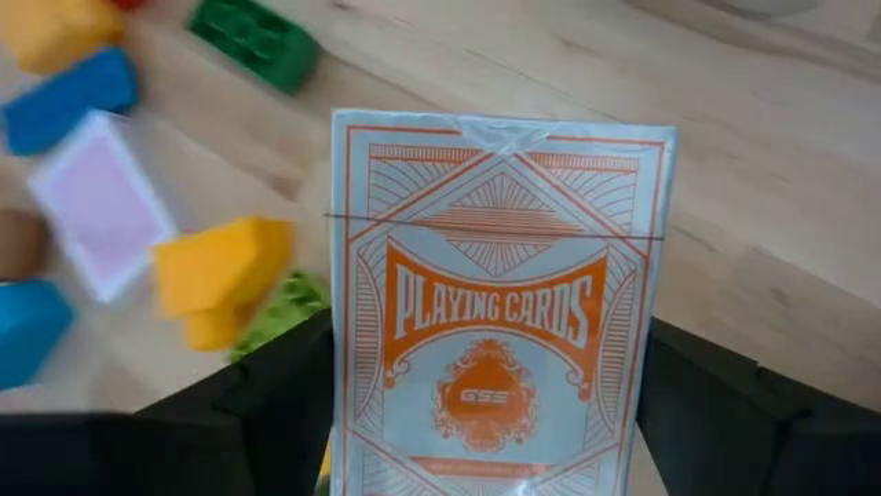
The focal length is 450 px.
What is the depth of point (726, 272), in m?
0.184
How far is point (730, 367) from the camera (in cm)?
7.4
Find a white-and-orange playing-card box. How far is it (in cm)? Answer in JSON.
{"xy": [500, 212], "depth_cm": 8.6}
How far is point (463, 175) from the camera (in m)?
0.085
